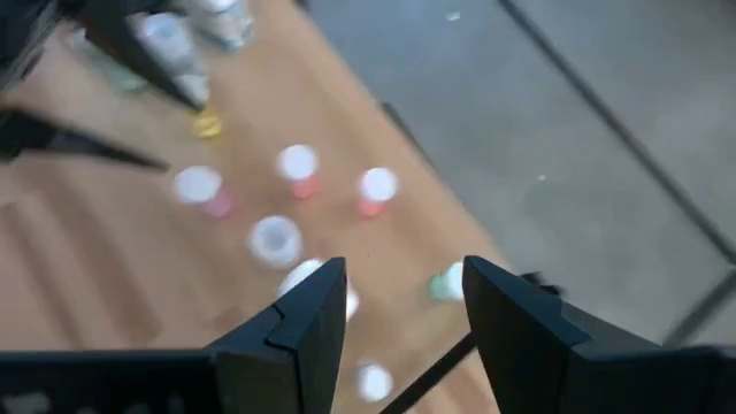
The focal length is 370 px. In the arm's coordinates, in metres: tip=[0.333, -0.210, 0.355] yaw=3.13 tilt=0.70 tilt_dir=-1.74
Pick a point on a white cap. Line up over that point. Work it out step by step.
White cap: at (198, 182)
Spot straight below the gripper: (354, 314)
Offset right in the image: about -0.120 m
Offset up in the image: about 0.088 m
Image right, in the arm's axes = (cos(yaw), sin(yaw)) = (cos(3.13), sin(3.13)) = (-1.000, 0.012)
Image up, in the arm's axes = (-sin(yaw), cos(yaw)) = (-0.012, -1.000)
Move = offset right * image right + offset up * image up = -0.120 * (-1.000, 0.012) + 0.088 * (-0.012, -1.000) = (0.119, -0.089) m
Target = tip + move = (0.333, -0.210) + (0.119, -0.089) = (0.452, -0.299) m
Distance to move = sqrt(0.119^2 + (-0.089)^2) = 0.149 m
Lined up before the move (within 0.02 m)? 0.149 >= 0.02, so no
